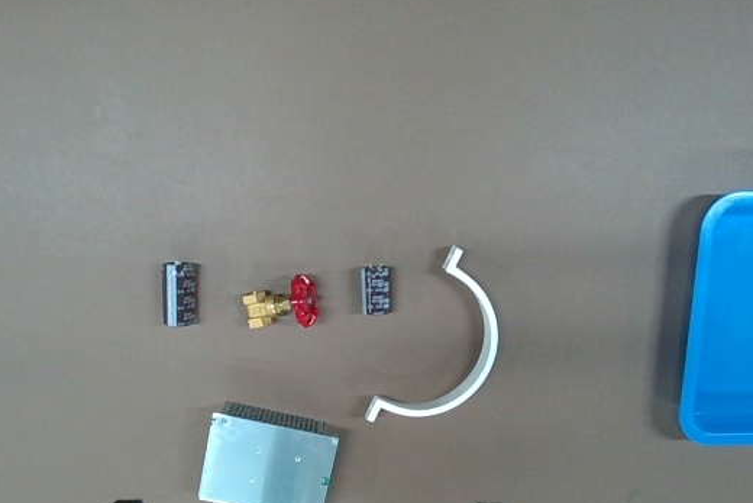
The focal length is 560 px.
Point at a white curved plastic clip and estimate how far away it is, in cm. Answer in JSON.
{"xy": [467, 387], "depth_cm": 57.9}
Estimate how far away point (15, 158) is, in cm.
54.6
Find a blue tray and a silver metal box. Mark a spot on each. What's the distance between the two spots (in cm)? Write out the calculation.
Blue tray: pixel (743, 364), depth ≈ 60.1 cm
Silver metal box: pixel (268, 458), depth ≈ 57.2 cm
Gap across the image ≈ 51.7 cm
Depth gap = 60.1 − 57.2 = 2.9 cm
Straight-line distance = √(gap across the image² + depth gap²) = √(51.7² + 2.9²) = 51.8 cm
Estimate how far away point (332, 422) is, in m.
0.606
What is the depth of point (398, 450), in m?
0.613
